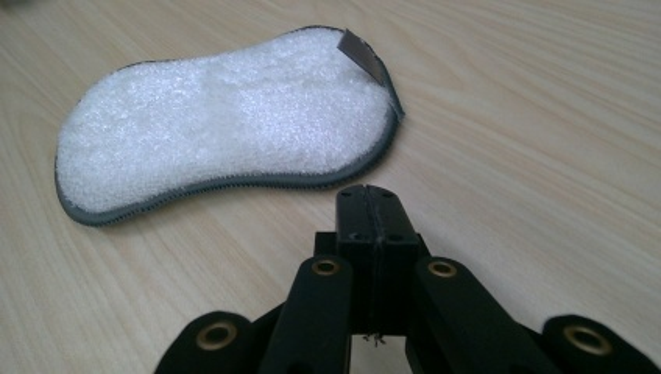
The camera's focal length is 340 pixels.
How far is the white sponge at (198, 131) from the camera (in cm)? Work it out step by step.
Real size ≈ 16.5 cm
Edges: (56, 162), (393, 90)
Size in pixels = √((393 − 56)² + (162 − 90)²) = 345 px
Depth = focal length × real size ÷ size in pixels = 340 × 16.5 ÷ 345 = 16.3 cm
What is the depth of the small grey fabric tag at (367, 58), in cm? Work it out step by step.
Real size ≈ 2.7 cm
Edges: (342, 38), (383, 72)
Size in pixels = √((383 − 342)² + (72 − 38)²) = 53 px
Depth = focal length × real size ÷ size in pixels = 340 × 2.7 ÷ 53 = 17.3 cm
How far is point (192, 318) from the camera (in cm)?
13.3
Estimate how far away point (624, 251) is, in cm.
12.7
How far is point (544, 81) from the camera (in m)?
0.169
